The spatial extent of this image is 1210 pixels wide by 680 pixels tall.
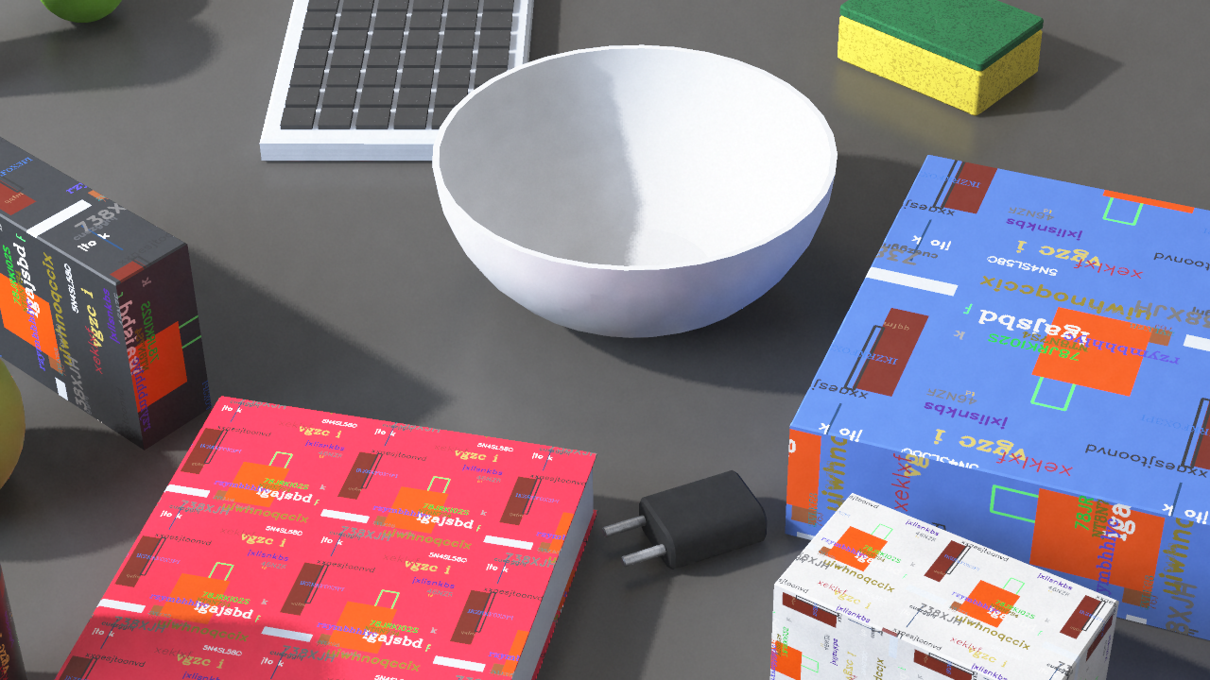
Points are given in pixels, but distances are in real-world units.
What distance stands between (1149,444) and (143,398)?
41.6cm

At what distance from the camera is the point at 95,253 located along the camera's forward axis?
98.8 cm

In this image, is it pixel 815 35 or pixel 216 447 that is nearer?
pixel 216 447

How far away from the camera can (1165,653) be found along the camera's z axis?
92.6 centimetres

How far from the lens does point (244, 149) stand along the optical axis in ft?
3.973

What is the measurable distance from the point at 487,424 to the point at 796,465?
0.153 meters

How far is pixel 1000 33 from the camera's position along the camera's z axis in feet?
4.025

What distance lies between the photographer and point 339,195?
1.178m

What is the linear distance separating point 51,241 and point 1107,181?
0.514m

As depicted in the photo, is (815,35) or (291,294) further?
(815,35)

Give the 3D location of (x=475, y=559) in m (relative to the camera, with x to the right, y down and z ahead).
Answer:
(-0.050, 0.085, 0.925)

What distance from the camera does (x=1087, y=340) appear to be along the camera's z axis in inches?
38.73

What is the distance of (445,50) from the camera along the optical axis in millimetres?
1252

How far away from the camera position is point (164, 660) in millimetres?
885

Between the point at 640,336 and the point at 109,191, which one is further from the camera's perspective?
the point at 109,191

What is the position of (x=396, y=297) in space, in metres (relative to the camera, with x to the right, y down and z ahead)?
(-0.097, -0.020, 1.112)

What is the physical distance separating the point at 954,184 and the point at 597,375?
0.182 m
